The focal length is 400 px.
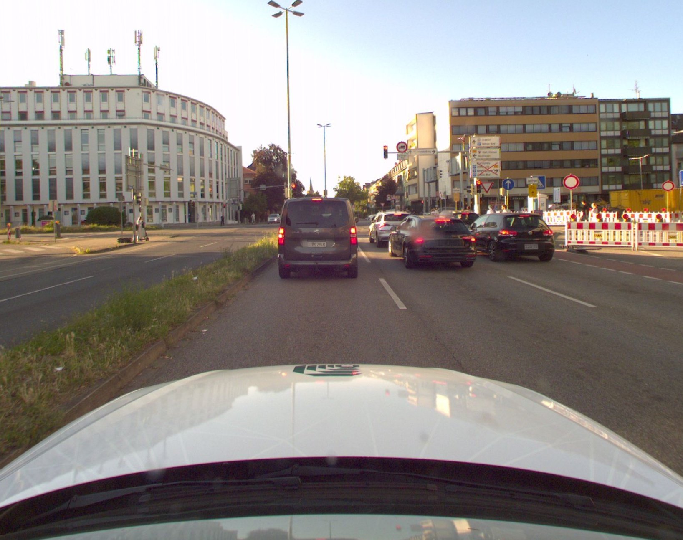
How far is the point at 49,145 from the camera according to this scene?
184 ft

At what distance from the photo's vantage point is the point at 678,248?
52.0 feet

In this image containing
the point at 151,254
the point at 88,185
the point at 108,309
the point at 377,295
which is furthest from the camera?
the point at 88,185

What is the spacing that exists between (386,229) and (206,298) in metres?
11.3

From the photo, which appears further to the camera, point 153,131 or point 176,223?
point 176,223

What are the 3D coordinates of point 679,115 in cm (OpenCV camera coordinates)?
(5808, -2650, 6987)

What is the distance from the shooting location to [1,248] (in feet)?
84.1

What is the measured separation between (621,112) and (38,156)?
89469 millimetres

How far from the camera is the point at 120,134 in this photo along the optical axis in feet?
187

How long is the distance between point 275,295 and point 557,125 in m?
68.8

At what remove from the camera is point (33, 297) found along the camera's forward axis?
7.92 metres

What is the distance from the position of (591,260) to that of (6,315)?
1421cm

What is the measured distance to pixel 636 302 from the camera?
6961mm

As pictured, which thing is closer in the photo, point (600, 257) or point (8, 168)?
point (600, 257)

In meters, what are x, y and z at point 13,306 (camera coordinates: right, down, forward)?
(-6.00, 0.64, 7.25)

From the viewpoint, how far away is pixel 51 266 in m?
13.8

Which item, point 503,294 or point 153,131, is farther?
point 153,131

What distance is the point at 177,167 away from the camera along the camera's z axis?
204ft

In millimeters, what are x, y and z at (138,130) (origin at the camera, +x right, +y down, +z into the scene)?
(-30765, -20663, 57304)

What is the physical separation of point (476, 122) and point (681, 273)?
57.7 meters

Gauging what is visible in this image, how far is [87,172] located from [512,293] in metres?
65.9

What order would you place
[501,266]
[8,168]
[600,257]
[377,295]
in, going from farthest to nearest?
[8,168] > [600,257] > [501,266] > [377,295]

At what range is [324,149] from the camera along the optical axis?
58.0 m
